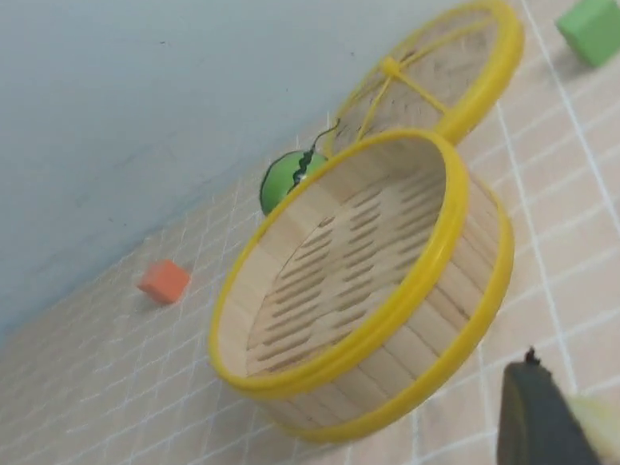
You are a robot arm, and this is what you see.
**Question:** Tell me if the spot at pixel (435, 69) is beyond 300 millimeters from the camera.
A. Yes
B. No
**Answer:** A. Yes

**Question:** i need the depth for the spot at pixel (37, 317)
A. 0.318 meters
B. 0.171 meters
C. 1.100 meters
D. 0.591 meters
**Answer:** C. 1.100 meters

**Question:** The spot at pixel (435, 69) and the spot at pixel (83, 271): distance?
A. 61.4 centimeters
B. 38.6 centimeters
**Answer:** A. 61.4 centimeters

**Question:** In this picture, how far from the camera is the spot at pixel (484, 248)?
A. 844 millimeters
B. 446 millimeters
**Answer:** B. 446 millimeters

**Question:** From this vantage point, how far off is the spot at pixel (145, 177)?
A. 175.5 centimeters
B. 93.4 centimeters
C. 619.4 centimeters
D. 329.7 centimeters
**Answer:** B. 93.4 centimeters

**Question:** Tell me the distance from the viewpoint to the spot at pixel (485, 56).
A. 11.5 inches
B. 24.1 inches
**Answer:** B. 24.1 inches

